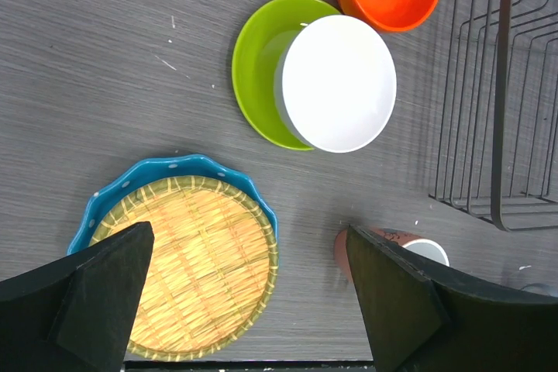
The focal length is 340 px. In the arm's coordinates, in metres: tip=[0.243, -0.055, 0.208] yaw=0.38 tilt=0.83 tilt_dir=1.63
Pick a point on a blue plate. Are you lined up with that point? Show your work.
Blue plate: at (152, 170)
Spot straight below the gripper: (190, 190)
Gap right in the picture ~ -0.033 m
Gap up in the picture ~ 0.019 m
Picture right, in the arm's axes = (cos(yaw), sin(yaw)) = (cos(0.38), sin(0.38)) = (0.929, 0.371)
Picture up, in the arm's axes = (-sin(yaw), cos(yaw)) = (-0.371, 0.929)
Move = gap right * picture right + gap up * picture up = -0.033 * (0.929, 0.371) + 0.019 * (-0.371, 0.929) = (-0.038, 0.005) m
New position = tip + move = (0.243, -0.055) + (-0.038, 0.005) = (0.205, -0.050) m
Length of the move = sqrt((-0.038)**2 + 0.005**2) = 0.038 m
Lined up (within 0.02 m)? 0.038 >= 0.02, so no
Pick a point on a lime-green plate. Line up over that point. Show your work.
Lime-green plate: at (273, 26)
Spot straight below the gripper: (190, 190)
Gap right in the picture ~ 0.086 m
Gap up in the picture ~ 0.158 m
Picture right, in the arm's axes = (cos(yaw), sin(yaw)) = (cos(0.38), sin(0.38)) = (0.929, 0.371)
Picture up, in the arm's axes = (-sin(yaw), cos(yaw)) = (-0.371, 0.929)
Move = gap right * picture right + gap up * picture up = 0.086 * (0.929, 0.371) + 0.158 * (-0.371, 0.929) = (0.021, 0.179) m
New position = tip + move = (0.243, -0.055) + (0.021, 0.179) = (0.264, 0.124) m
Length of the move = sqrt(0.021**2 + 0.179**2) = 0.180 m
Lined up to begin with (within 0.02 m)? 0.180 >= 0.02, so no
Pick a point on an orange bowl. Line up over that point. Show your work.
Orange bowl: at (394, 15)
Spot straight below the gripper: (190, 190)
Gap right in the picture ~ 0.206 m
Gap up in the picture ~ 0.174 m
Picture right, in the arm's axes = (cos(yaw), sin(yaw)) = (cos(0.38), sin(0.38)) = (0.929, 0.371)
Picture up, in the arm's axes = (-sin(yaw), cos(yaw)) = (-0.371, 0.929)
Move = gap right * picture right + gap up * picture up = 0.206 * (0.929, 0.371) + 0.174 * (-0.371, 0.929) = (0.127, 0.238) m
New position = tip + move = (0.243, -0.055) + (0.127, 0.238) = (0.370, 0.183) m
Length of the move = sqrt(0.127**2 + 0.238**2) = 0.270 m
Lined up to begin with (within 0.02 m)? 0.270 >= 0.02, so no
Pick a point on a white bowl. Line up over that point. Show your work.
White bowl: at (335, 74)
Spot straight below the gripper: (190, 190)
Gap right in the picture ~ 0.120 m
Gap up in the picture ~ 0.103 m
Picture right, in the arm's axes = (cos(yaw), sin(yaw)) = (cos(0.38), sin(0.38)) = (0.929, 0.371)
Picture up, in the arm's axes = (-sin(yaw), cos(yaw)) = (-0.371, 0.929)
Move = gap right * picture right + gap up * picture up = 0.120 * (0.929, 0.371) + 0.103 * (-0.371, 0.929) = (0.073, 0.140) m
New position = tip + move = (0.243, -0.055) + (0.073, 0.140) = (0.316, 0.085) m
Length of the move = sqrt(0.073**2 + 0.140**2) = 0.158 m
Lined up to begin with (within 0.02 m)? 0.158 >= 0.02, so no
